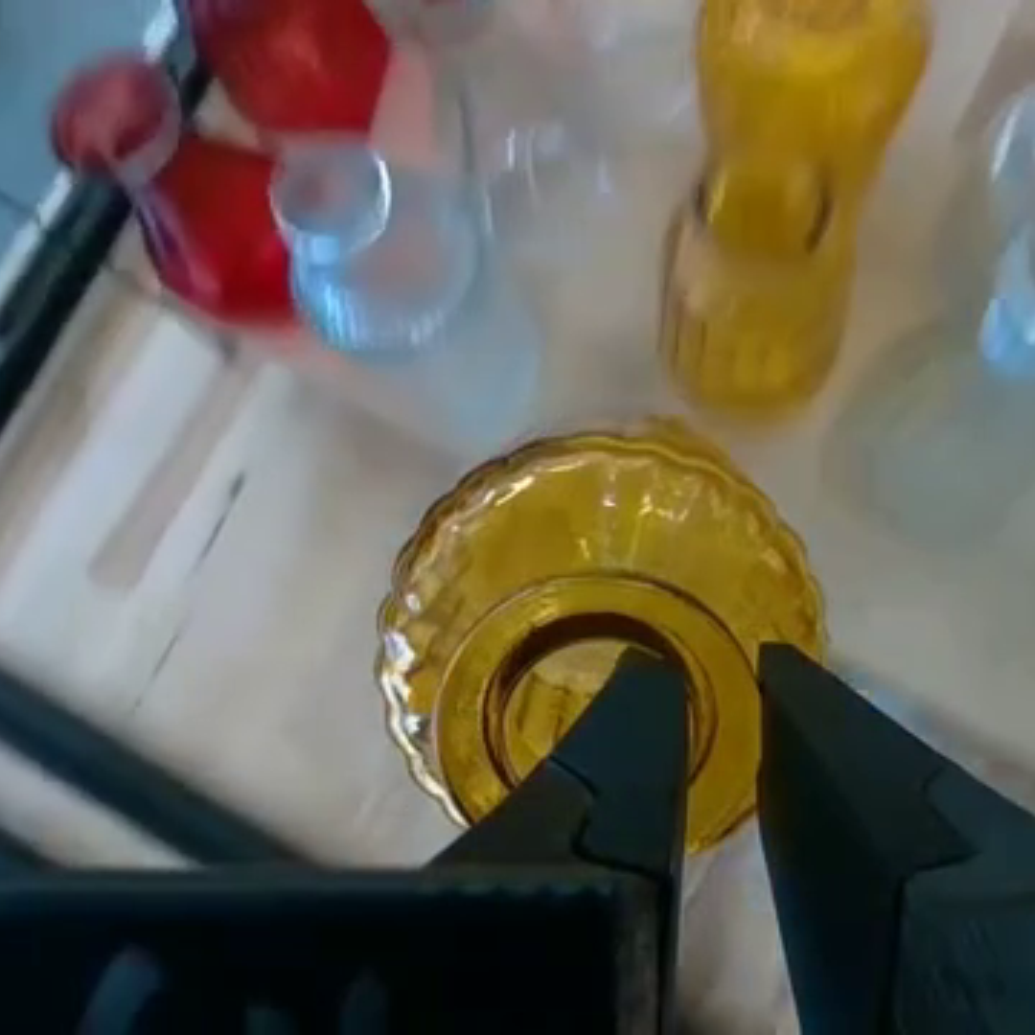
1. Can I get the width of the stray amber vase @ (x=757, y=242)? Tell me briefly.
5.4 cm
